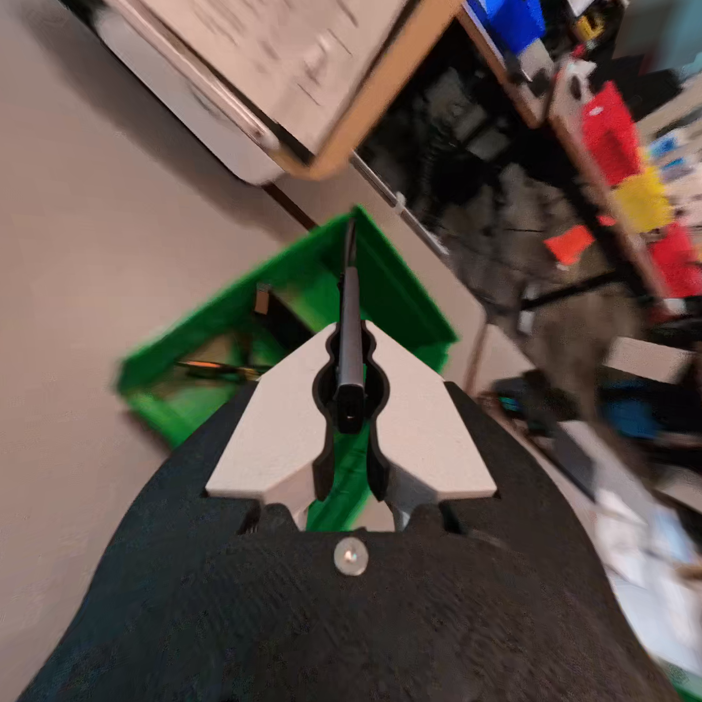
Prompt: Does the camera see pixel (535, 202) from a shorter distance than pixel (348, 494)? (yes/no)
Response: No

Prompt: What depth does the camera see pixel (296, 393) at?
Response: 89 mm

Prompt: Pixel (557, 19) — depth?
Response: 1657 mm

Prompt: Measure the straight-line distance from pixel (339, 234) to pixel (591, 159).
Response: 1468 mm

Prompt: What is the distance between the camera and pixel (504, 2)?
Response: 1038 mm

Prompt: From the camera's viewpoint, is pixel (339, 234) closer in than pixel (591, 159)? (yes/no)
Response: Yes

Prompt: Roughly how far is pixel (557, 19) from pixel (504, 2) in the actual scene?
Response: 1081 mm

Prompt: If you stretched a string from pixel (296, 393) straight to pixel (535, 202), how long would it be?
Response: 3663 mm

